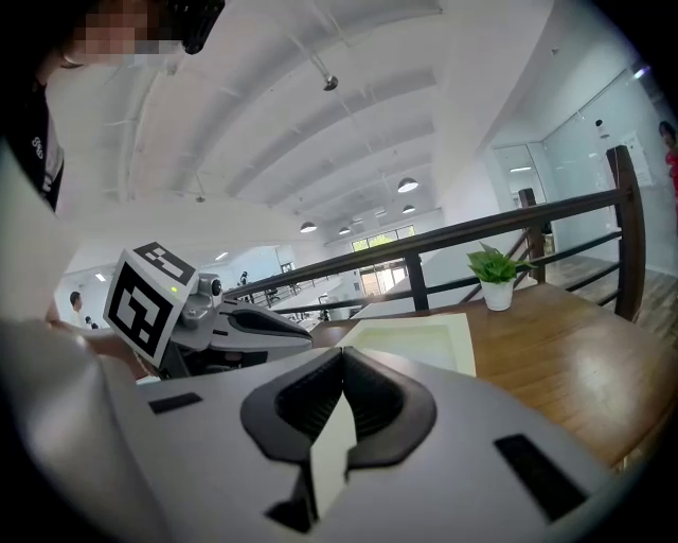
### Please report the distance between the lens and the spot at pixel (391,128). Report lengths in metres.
2.74 meters.

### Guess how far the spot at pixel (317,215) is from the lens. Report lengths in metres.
6.05 meters.

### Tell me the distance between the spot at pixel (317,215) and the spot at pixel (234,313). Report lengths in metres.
6.35 meters.

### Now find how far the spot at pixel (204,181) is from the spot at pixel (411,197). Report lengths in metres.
6.24 meters.

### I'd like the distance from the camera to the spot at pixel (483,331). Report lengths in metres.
0.32 meters.

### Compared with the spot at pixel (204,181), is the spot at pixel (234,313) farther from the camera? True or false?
False.

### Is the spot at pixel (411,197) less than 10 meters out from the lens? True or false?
True.

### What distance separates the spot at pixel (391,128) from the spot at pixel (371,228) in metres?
3.54 meters.

